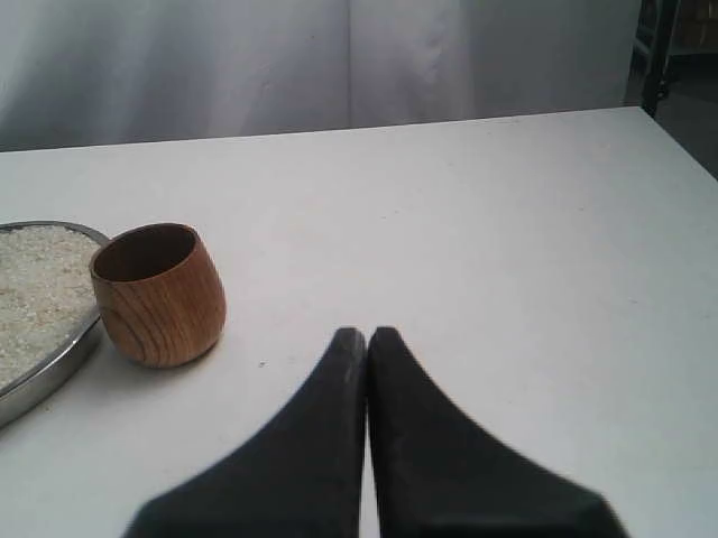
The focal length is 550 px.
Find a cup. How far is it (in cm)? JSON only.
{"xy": [158, 296], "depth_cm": 32.9}
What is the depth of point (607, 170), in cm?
55.6
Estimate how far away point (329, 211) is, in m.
0.53
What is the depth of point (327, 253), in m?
0.47
